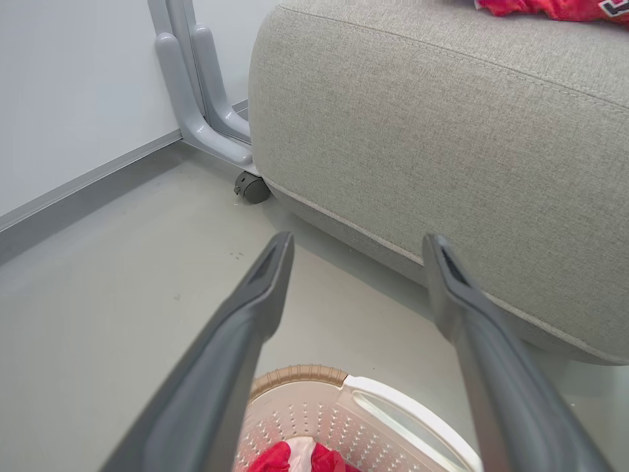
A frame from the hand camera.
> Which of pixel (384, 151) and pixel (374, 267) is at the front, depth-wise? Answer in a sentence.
The nearer one is pixel (384, 151).
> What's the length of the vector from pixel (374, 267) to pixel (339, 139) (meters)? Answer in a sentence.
It comes to 0.221 meters.
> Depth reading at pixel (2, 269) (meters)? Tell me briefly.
Looks like 0.470 meters.
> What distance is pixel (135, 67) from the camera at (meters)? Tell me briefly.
Roughly 0.487 meters from the viewpoint.
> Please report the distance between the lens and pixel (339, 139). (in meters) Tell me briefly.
About 0.323 meters from the camera.
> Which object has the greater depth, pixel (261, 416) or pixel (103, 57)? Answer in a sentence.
The farther one is pixel (103, 57).
